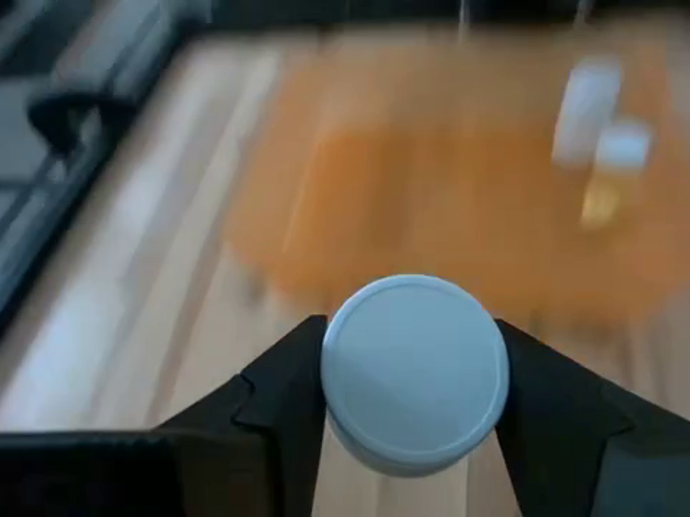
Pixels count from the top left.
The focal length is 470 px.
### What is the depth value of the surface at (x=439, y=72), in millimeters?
About 372 mm

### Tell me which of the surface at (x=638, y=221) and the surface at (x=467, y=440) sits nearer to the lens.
The surface at (x=467, y=440)

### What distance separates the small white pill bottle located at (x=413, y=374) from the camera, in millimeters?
About 88 mm

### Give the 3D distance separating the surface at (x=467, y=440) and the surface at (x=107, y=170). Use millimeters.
About 436 mm

